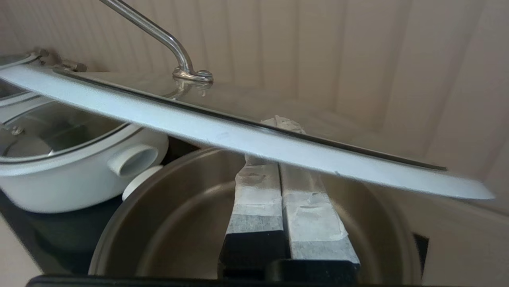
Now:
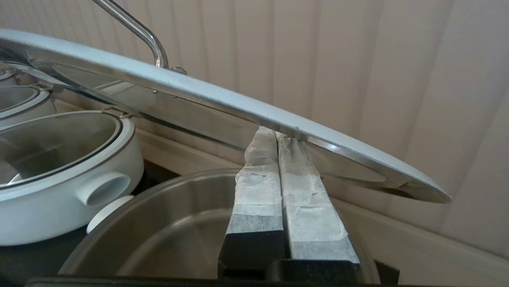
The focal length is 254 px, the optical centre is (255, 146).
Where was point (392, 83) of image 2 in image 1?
[430, 44]
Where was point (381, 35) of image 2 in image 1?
out of view
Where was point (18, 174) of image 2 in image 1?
[51, 148]
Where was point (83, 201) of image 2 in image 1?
[116, 172]
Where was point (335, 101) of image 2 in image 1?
[365, 67]
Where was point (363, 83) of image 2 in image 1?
[397, 46]
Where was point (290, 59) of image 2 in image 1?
[318, 24]
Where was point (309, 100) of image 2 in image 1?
[337, 67]
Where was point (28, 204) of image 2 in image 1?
[65, 174]
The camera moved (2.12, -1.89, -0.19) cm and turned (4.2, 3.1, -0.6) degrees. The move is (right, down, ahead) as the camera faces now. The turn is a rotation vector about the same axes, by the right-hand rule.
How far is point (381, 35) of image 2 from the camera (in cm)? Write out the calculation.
Same point in image 1: out of view, so can't triangulate
Depth: about 31.7 cm
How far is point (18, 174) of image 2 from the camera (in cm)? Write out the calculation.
Same point in image 1: (51, 148)
Lens distortion: small
With the camera's turn undone = (51, 148) rotated by (-4.2, -3.1, 0.6) degrees = (27, 165)
Shift in x = 27 - 18 = 9 px, too small to triangulate
Depth: about 51.6 cm
